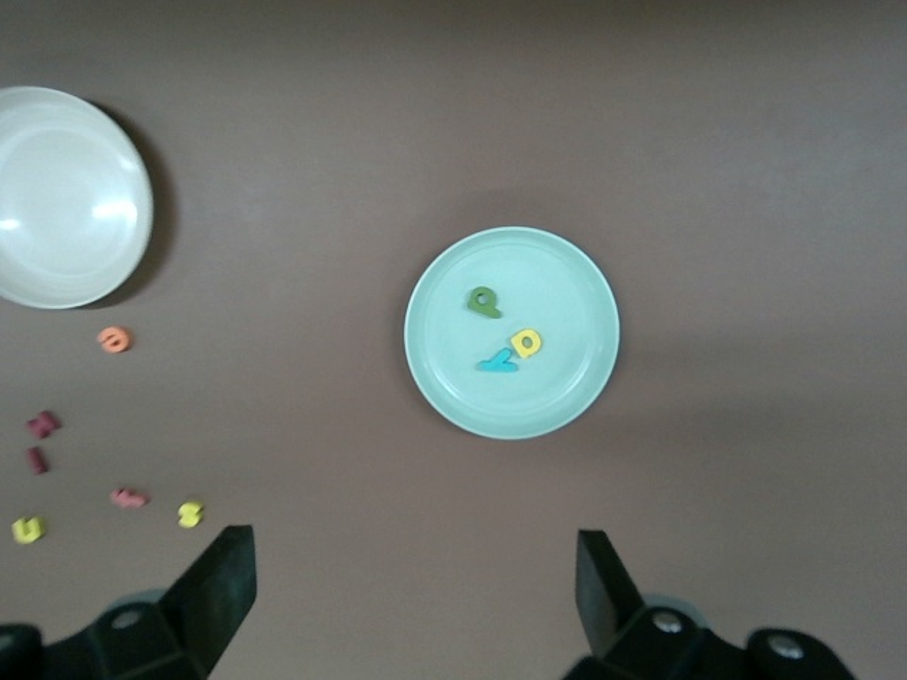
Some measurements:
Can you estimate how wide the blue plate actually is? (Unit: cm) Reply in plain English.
Best guess: 20 centimetres.
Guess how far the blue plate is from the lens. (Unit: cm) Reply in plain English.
About 53 centimetres from the camera.
